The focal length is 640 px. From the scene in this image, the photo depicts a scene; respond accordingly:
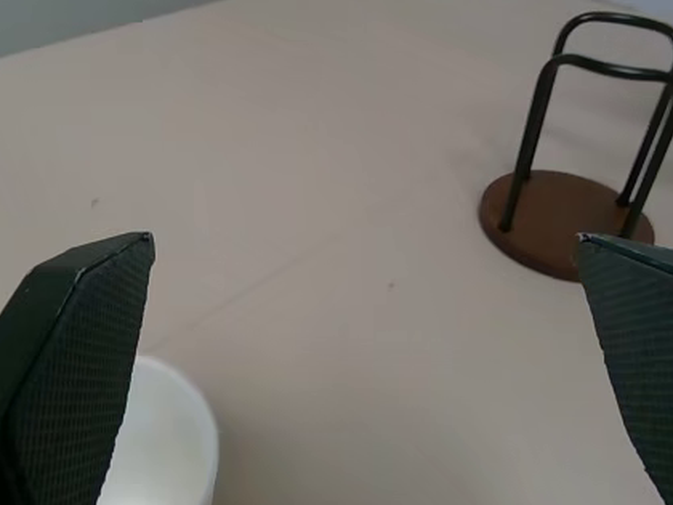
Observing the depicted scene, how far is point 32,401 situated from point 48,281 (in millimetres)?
17

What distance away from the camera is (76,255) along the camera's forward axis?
3.30 inches

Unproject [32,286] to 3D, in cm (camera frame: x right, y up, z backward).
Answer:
(-3.6, -0.4, -7.3)

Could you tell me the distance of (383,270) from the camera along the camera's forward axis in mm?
369

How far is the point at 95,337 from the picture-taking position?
77 millimetres

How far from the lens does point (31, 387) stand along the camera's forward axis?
62 millimetres

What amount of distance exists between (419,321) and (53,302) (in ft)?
0.930

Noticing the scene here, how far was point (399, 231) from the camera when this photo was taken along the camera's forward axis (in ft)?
1.299

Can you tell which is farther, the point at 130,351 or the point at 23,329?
the point at 130,351

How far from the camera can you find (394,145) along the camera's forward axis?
0.473 m

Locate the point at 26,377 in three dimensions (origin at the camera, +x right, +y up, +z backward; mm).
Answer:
(-30, -12, -61)

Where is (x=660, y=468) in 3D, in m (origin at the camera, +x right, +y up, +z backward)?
(0.041, -0.027, -0.085)

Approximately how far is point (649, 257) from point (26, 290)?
8.0 centimetres

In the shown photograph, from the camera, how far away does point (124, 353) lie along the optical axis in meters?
0.090

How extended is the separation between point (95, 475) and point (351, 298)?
0.908 ft

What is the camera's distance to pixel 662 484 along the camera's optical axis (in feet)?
0.277

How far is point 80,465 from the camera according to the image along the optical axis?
0.242 ft

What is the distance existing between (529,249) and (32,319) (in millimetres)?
338
